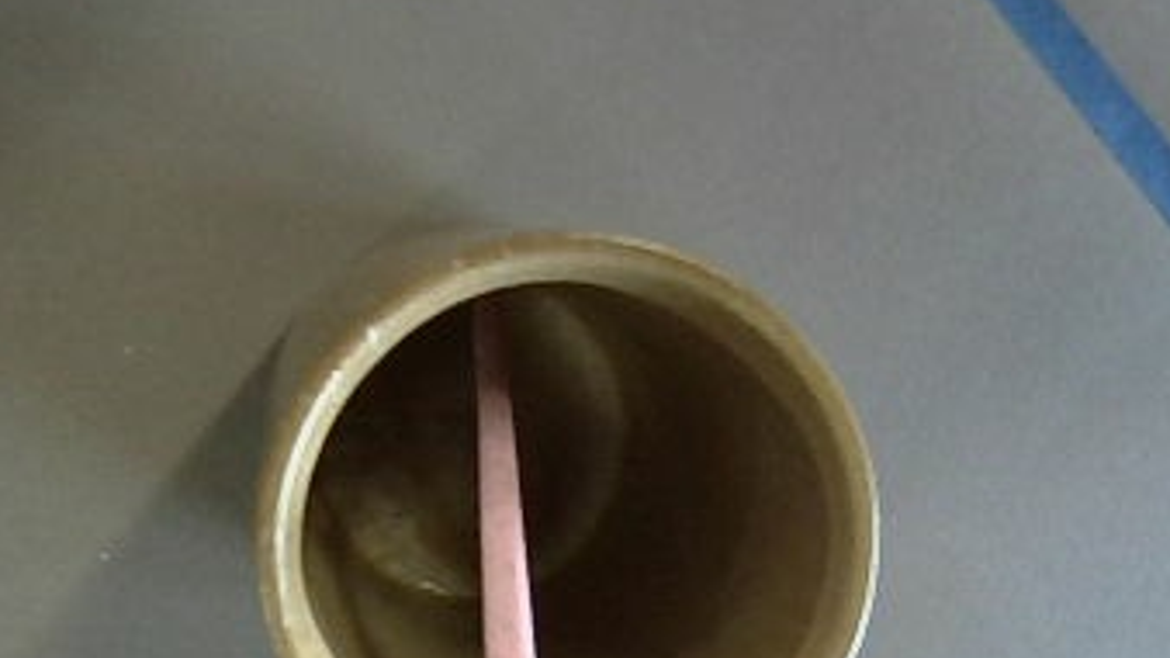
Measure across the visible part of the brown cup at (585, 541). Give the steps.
Real size ≈ 8.8 cm
Opposite edges: (255, 508), (875, 570)
Apparent size = √((875 − 255)² + (570 − 508)²) = 623 px
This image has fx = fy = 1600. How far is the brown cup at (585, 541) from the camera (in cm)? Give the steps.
Depth = focal length × real size / apparent size = 1600 × 8.8 / 623 = 22.6 cm
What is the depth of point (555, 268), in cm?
21.2
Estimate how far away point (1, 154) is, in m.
0.32
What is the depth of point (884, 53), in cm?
32.5
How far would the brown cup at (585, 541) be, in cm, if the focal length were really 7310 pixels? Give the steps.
Depth = focal length × real size / apparent size = 7310 × 8.8 / 623 = 103.3 cm
